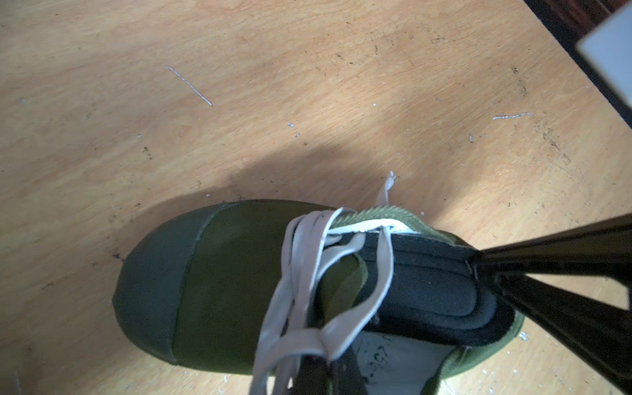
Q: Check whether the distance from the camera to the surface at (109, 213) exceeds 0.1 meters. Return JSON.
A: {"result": true}
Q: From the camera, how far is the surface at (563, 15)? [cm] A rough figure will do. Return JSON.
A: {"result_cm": 34}
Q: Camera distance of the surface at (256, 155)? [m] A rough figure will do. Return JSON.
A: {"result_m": 0.19}
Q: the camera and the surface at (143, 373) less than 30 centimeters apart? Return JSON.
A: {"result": true}
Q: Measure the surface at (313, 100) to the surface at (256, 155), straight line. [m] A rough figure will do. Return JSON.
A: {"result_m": 0.08}
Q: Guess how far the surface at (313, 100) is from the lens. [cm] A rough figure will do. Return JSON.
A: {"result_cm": 21}
